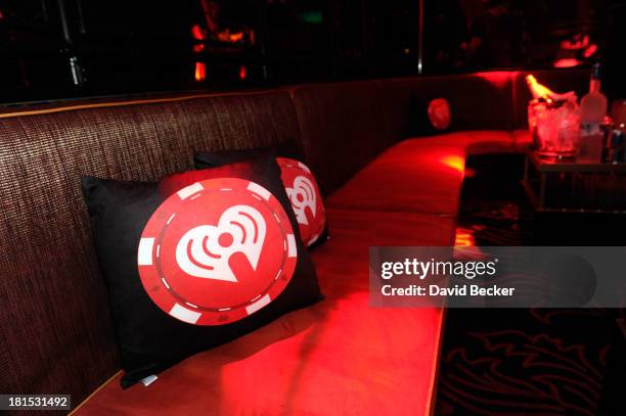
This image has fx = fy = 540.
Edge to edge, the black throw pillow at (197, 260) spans thirty-nine centimetres.
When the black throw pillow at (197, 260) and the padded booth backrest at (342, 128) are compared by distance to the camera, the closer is the black throw pillow.
